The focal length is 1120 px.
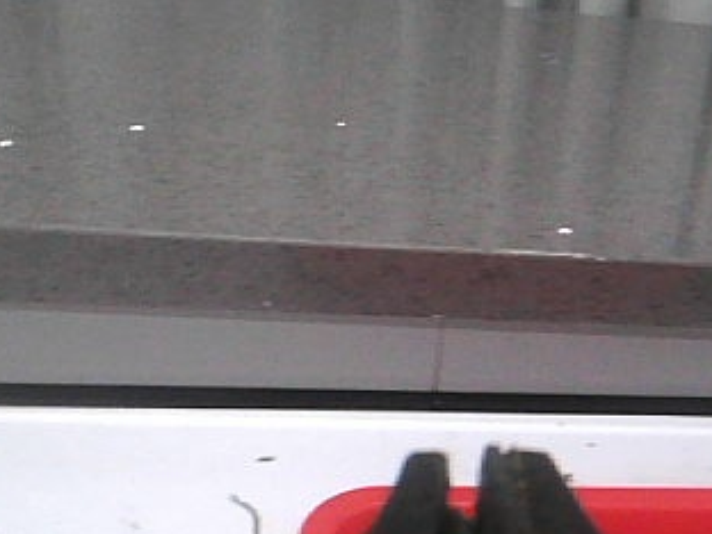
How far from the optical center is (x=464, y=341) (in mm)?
583

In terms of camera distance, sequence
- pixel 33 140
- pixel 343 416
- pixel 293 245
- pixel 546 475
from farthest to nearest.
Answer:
pixel 33 140 > pixel 343 416 > pixel 293 245 > pixel 546 475

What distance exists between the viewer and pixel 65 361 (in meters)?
0.572

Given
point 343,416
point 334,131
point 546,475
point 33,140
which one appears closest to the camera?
point 546,475

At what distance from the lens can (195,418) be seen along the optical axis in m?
0.568

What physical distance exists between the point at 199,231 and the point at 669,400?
0.274 meters

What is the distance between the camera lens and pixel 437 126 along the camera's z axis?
0.735 m

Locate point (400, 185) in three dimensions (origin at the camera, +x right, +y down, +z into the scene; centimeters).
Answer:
(2.5, -4.5, 62.4)

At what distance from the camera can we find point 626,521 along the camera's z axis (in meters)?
0.469

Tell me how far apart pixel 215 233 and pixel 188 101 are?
21.8cm

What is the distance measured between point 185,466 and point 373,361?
0.111 metres

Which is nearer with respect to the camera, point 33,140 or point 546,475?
point 546,475

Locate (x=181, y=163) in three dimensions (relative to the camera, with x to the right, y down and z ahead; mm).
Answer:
(-94, -57, 628)

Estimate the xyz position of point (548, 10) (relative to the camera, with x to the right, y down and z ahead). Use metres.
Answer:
(0.200, -0.267, 1.152)

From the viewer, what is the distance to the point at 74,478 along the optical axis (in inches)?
20.41

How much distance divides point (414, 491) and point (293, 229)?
44.8 centimetres

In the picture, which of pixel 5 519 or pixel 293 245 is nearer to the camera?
pixel 5 519

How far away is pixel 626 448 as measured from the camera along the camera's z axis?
572mm

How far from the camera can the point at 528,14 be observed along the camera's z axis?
1111 mm

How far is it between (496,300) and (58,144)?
0.258m

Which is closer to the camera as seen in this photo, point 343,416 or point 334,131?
point 343,416

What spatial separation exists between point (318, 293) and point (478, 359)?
0.317ft

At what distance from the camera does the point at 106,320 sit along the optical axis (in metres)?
0.563
